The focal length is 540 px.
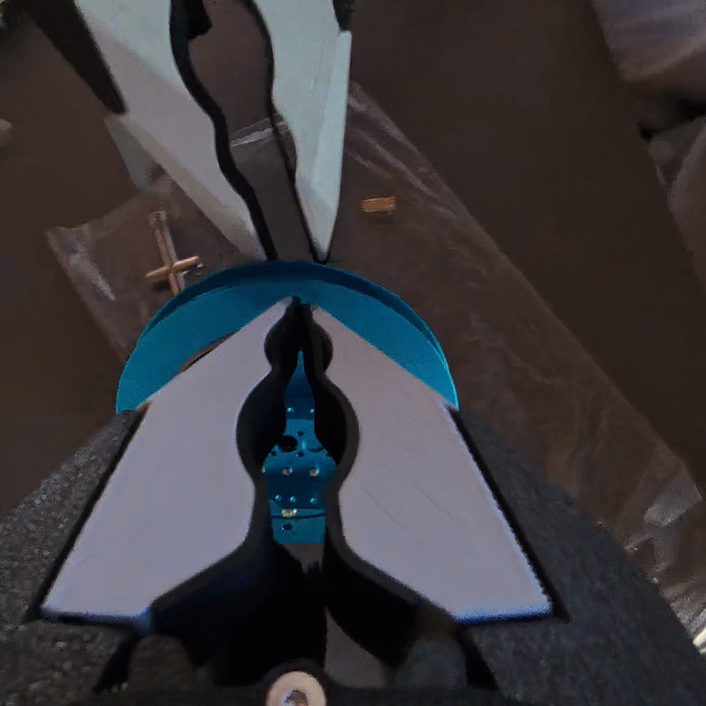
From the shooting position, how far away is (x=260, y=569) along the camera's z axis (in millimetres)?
71

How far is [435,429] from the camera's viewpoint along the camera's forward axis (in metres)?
0.092

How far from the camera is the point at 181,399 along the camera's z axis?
0.311 feet

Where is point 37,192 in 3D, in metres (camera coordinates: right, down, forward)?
(-0.161, -0.080, 0.257)

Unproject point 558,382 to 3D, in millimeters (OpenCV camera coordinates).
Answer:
(89, 13, 249)

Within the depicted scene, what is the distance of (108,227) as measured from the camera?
0.837 ft

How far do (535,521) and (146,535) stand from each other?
0.053 meters

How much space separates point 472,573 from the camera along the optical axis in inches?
2.74

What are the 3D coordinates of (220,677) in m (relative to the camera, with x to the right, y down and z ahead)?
(-0.056, 0.134, 0.217)

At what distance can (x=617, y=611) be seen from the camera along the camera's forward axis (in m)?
0.067

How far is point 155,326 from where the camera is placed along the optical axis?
16.2cm

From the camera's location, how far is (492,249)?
0.260 metres

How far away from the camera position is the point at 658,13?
375mm
